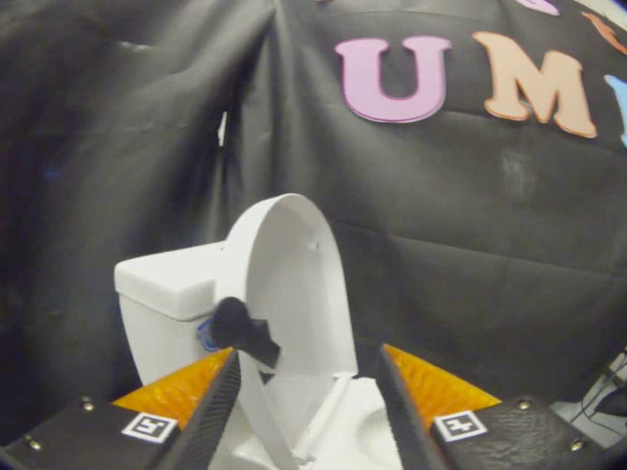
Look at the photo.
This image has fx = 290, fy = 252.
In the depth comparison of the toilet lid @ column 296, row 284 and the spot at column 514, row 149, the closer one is the toilet lid @ column 296, row 284.
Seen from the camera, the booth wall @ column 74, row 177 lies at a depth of 15.6 inches.
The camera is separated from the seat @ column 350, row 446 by 13.3 inches.
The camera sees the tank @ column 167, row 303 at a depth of 9.0 inches.
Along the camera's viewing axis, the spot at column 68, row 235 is 15.4 inches out.
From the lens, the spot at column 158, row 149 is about 20.6 inches away.
